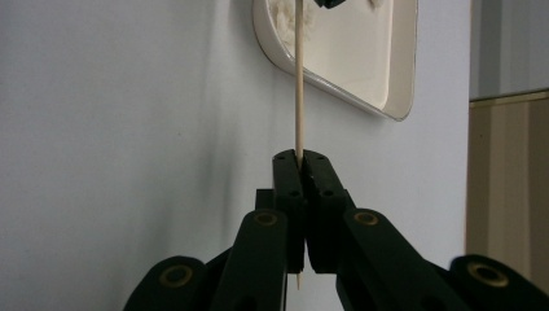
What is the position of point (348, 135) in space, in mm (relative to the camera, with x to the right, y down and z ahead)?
(50, -13, 189)

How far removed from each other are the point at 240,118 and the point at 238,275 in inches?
3.40

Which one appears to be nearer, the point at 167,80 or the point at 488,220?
the point at 167,80

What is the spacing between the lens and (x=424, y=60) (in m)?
0.283

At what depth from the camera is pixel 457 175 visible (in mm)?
352

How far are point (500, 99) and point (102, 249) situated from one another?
4.404ft

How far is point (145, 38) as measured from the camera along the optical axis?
101 millimetres

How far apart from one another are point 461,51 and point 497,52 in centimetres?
95.9

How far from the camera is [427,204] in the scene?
0.284 m

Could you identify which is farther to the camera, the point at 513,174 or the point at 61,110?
the point at 513,174

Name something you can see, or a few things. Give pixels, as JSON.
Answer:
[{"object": "tray", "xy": [363, 97]}, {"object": "skewer", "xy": [298, 83]}]

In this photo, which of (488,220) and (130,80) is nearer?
(130,80)

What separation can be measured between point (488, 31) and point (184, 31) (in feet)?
4.571

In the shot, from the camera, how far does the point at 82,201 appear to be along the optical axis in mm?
86

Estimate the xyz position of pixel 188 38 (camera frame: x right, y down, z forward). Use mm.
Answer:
(-34, -47, 112)

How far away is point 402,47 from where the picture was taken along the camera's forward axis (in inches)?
8.72

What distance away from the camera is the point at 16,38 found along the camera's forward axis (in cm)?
7.7

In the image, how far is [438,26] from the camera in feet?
1.035
